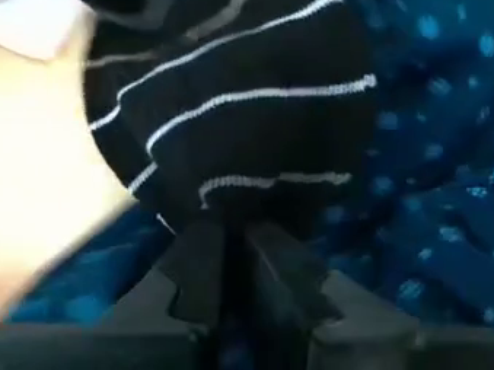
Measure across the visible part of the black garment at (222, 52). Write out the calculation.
Physical size ≈ 8.0 cm
Edges: (87, 63), (364, 42)
Size in the image = √((364 - 87)² + (63 - 42)²) = 278 px
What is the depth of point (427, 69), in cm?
12.9
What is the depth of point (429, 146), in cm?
12.9
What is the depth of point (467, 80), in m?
0.129
